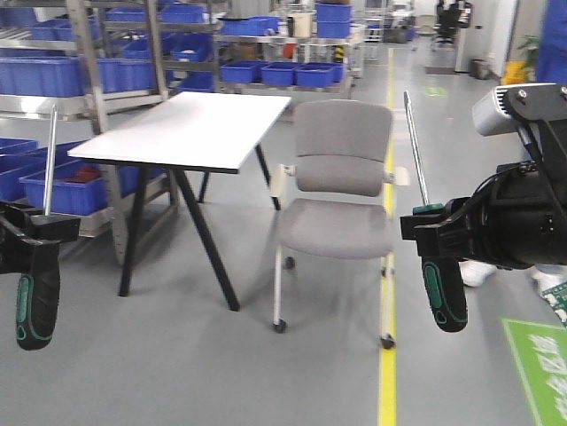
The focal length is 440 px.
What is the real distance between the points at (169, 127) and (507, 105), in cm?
195.9
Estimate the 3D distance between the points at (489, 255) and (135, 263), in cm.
228.8
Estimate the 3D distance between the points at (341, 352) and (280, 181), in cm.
77.4
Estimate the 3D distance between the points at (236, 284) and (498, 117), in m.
1.974
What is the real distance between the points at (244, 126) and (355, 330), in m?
1.059
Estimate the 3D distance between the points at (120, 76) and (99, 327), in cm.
126.5
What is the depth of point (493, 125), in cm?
26.5
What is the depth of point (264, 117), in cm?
221.5
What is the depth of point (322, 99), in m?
2.002
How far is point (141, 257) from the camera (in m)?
2.425
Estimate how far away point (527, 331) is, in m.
1.849
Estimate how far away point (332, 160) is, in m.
2.025
